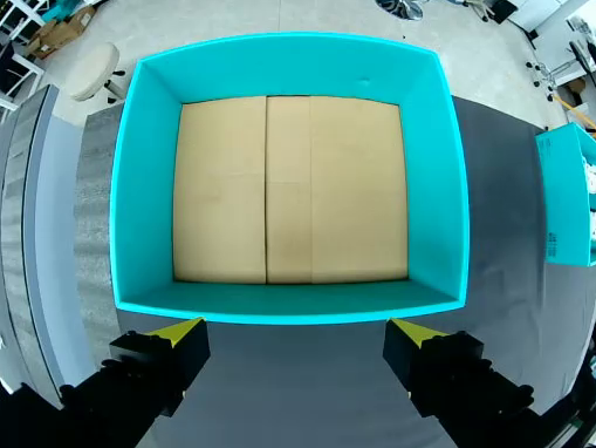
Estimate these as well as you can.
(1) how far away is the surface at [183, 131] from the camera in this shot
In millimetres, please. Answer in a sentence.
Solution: The distance from the camera to the surface at [183, 131] is 342 millimeters.
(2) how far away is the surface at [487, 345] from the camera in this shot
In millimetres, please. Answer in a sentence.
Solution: The distance from the camera to the surface at [487, 345] is 343 millimeters.
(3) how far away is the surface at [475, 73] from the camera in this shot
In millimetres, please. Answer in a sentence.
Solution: The distance from the camera to the surface at [475, 73] is 361 millimeters.
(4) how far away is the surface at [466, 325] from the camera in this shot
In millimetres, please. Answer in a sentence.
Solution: The distance from the camera to the surface at [466, 325] is 344 millimeters.
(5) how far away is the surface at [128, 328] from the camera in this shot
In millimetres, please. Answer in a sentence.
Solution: The distance from the camera to the surface at [128, 328] is 339 millimeters.
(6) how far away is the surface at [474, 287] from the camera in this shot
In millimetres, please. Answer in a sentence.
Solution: The distance from the camera to the surface at [474, 287] is 346 millimeters.
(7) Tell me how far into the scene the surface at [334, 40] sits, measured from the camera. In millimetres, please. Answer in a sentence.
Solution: Relative to the camera, the surface at [334, 40] sits at a depth of 218 millimeters.
